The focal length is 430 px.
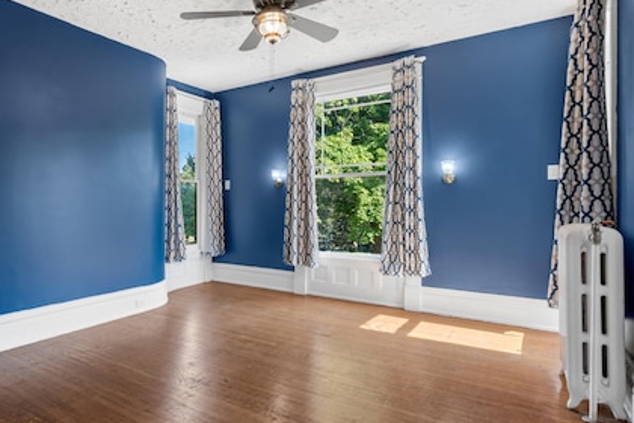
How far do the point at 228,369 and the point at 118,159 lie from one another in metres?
2.52

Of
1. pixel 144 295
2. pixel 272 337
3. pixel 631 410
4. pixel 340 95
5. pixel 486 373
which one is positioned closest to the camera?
pixel 631 410

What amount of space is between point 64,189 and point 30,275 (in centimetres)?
83

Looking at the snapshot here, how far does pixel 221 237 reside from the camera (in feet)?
20.3

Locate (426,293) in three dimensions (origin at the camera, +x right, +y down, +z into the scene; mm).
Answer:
(1156, 900, 4891)

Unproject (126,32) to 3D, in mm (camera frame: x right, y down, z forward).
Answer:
(-1904, -1778, 3974)

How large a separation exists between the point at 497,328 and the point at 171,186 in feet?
13.0

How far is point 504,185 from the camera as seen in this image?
453cm

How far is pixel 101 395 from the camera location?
8.20 ft

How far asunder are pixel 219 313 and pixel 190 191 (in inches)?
89.1

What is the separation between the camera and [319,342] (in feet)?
12.3

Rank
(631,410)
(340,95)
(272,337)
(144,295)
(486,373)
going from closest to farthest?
(631,410) < (486,373) < (272,337) < (144,295) < (340,95)

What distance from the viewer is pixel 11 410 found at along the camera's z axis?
224 cm

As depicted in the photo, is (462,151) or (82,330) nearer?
(82,330)

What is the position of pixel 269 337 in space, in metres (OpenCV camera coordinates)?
(-0.45, 1.13, 3.79)

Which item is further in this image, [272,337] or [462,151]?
[462,151]

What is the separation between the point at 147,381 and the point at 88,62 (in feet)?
9.97

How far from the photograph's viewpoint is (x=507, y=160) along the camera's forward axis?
4510 mm

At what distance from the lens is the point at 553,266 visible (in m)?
3.46

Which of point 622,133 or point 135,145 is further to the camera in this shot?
point 135,145

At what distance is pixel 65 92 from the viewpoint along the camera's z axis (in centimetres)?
366

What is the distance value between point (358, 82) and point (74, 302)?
398 cm

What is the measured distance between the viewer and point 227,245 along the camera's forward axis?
20.8 feet
